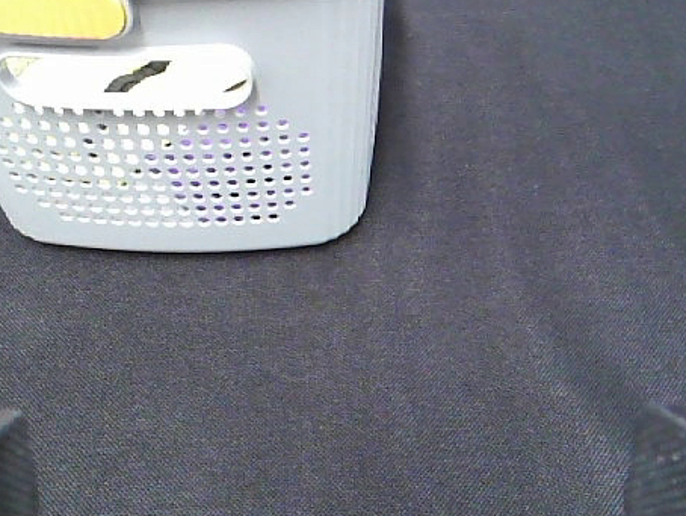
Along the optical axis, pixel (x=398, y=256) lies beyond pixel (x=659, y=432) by thirty-five centimetres.
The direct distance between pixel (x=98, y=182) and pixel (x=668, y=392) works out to thirty-three centimetres.
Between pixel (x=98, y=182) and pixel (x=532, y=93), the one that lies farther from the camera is pixel (x=532, y=93).
